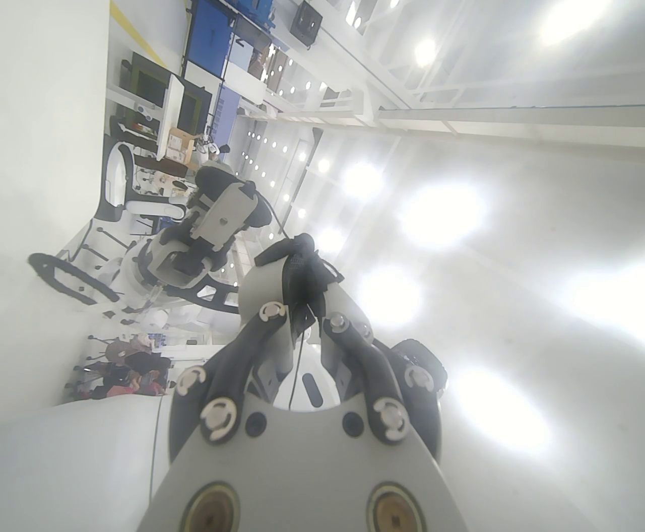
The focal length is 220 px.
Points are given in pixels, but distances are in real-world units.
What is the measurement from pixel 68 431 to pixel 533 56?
18.819 ft

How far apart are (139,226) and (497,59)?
6.517 m

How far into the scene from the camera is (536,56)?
3283 millimetres

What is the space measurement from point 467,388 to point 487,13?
19.425 feet

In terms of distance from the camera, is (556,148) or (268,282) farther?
(556,148)

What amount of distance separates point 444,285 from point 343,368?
4128 millimetres

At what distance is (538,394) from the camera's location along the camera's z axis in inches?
104.38

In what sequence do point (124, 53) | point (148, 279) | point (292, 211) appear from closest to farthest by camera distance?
point (148, 279) < point (124, 53) < point (292, 211)

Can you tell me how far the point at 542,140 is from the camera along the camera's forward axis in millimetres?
3248

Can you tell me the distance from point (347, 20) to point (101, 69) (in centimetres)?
653.9

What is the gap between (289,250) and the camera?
12.6 centimetres

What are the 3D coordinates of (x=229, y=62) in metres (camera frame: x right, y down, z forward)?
(-1.815, -4.500, 5.022)

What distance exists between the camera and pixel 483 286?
127.79 inches

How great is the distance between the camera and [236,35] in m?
4.562

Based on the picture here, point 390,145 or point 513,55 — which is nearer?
point 513,55

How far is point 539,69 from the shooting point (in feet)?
10.670

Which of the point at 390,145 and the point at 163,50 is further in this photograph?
the point at 390,145

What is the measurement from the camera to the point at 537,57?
3.275m

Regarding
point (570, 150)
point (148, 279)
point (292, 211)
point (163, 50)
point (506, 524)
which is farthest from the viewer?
point (292, 211)

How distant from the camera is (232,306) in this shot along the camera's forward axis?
253 millimetres

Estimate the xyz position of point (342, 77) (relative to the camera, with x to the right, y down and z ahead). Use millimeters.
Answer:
(722, -4198, 5052)

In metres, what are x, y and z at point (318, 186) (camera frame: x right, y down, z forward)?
(0.211, -2.060, 5.958)

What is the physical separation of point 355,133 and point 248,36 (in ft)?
9.602
